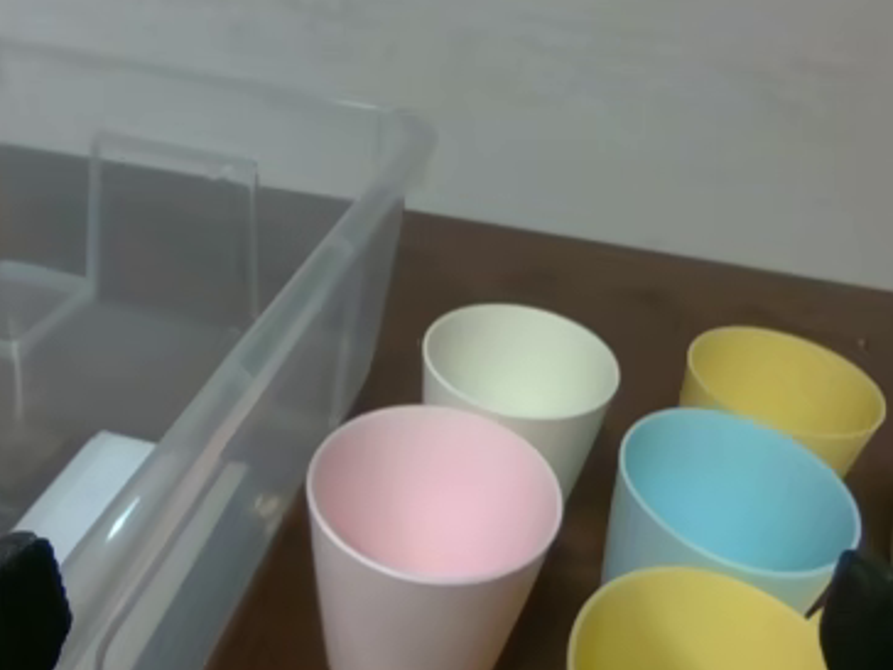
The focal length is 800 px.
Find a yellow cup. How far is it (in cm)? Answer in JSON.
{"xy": [769, 379], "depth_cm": 35.2}
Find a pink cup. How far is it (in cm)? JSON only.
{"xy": [435, 504], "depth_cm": 28.3}
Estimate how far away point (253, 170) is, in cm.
40.2
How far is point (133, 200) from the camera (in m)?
0.423
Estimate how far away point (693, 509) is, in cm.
30.2
